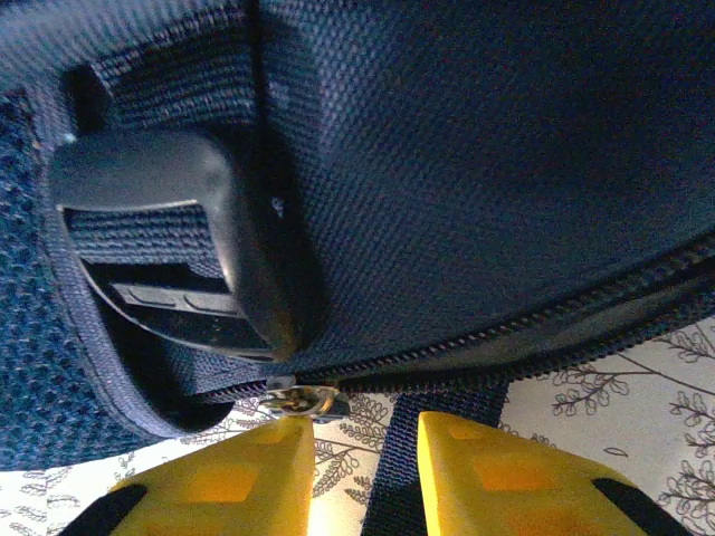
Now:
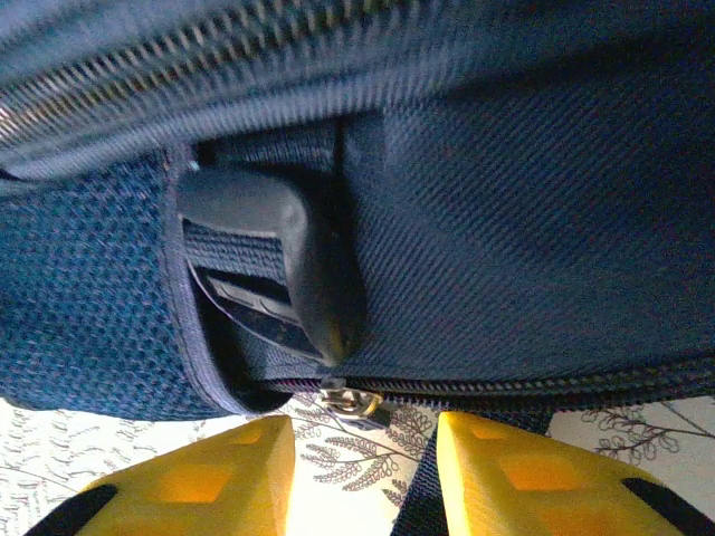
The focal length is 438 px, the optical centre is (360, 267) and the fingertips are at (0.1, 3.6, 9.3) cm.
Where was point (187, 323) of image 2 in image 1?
[91, 338]
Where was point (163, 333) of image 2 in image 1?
[61, 356]
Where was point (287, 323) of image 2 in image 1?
[223, 317]
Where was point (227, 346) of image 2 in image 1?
[147, 361]
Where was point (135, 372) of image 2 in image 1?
[30, 410]
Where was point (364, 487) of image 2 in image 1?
[325, 491]
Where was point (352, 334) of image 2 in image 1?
[303, 318]
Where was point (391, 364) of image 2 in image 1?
[349, 348]
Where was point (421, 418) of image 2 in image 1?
[375, 406]
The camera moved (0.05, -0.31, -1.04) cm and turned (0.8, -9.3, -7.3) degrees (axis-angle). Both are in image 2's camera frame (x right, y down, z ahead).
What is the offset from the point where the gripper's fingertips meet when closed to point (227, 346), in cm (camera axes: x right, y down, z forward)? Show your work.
Match in image 1: (147, 361)
Lens distortion: too large to triangulate
Depth ≈ 9.1 cm
Right of the camera = (x - centre x) * depth / focal length = (227 - 360) * 9.1 / 438 = -2.8 cm
Down from the camera = (y - centre y) * depth / focal length = (346 - 267) * 9.1 / 438 = 1.6 cm
Offset = (right, down, depth) - fingertips = (-2.8, 1.6, 9.1) - (0.1, 3.6, 9.3) = (-2.9, -2.0, -0.2) cm
Between the fingers? no
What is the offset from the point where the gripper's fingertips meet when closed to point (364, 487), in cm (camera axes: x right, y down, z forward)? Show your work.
Match in image 1: (325, 491)
Lens distortion: small
With the camera's turn undone = (325, 491) rotated by (-0.8, 9.3, 7.3) degrees = (367, 496)
Disparity in y = 496 - 487 = 9 px, too small to triangulate
Depth ≈ 12.1 cm
Right of the camera = (x - centre x) * depth / focal length = (364 - 360) * 12.1 / 438 = 0.1 cm
Down from the camera = (y - centre y) * depth / focal length = (487 - 267) * 12.1 / 438 = 6.1 cm
Offset = (right, down, depth) - fingertips = (0.1, 6.1, 12.1) - (0.1, 3.6, 9.3) = (0.0, 2.5, 2.8) cm
Between the fingers? no
